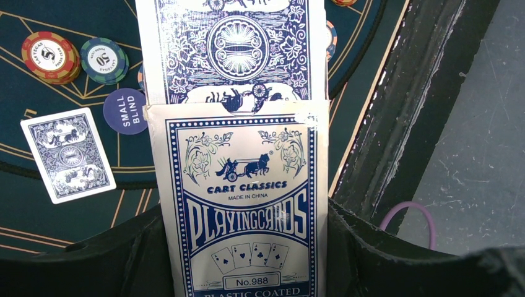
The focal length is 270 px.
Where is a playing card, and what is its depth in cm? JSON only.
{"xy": [64, 142], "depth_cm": 26.6}
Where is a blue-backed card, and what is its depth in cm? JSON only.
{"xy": [234, 52], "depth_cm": 8.9}
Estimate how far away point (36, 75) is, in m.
0.25
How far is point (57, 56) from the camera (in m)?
0.23
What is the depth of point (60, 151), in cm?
26.7
